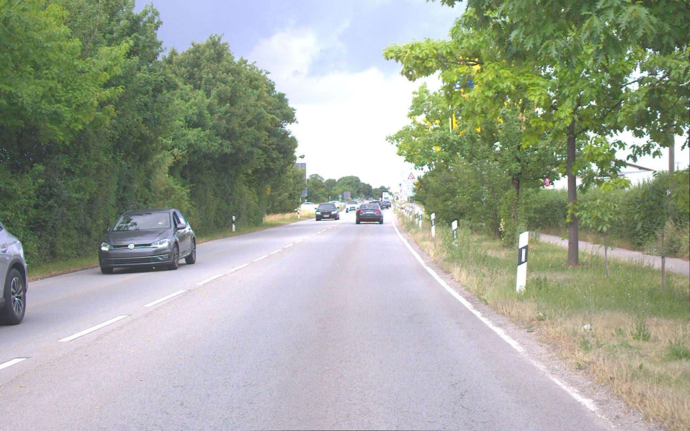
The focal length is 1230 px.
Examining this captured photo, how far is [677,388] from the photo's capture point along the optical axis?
353 inches

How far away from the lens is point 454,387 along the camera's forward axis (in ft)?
32.8

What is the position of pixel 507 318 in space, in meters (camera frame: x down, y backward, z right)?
(1.32, -15.29, 2.04)

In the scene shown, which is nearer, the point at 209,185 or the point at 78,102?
the point at 78,102

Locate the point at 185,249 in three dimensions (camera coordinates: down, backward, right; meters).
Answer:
(0.89, -28.94, -3.70)

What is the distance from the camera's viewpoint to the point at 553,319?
46.1 feet

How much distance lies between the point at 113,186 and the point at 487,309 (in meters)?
23.5

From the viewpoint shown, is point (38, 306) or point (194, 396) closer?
point (194, 396)

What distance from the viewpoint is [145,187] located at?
138 feet

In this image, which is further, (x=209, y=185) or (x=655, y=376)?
(x=209, y=185)

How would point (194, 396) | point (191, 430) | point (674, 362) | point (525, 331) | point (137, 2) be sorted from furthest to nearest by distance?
1. point (137, 2)
2. point (525, 331)
3. point (674, 362)
4. point (194, 396)
5. point (191, 430)

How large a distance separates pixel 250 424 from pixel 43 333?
251 inches

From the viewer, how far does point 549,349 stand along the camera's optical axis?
39.5ft

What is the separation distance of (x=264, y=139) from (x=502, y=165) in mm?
27301

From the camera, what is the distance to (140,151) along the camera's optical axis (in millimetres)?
43025

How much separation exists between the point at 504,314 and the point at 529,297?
0.88 m

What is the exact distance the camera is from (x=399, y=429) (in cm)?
800

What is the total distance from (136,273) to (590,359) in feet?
53.7

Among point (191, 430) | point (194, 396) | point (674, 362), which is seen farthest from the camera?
point (674, 362)

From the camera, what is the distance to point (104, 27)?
35516 mm

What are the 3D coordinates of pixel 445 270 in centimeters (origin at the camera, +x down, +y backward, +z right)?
(123, -2571, 213)

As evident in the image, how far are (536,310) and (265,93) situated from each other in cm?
5117

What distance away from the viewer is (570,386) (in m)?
9.81
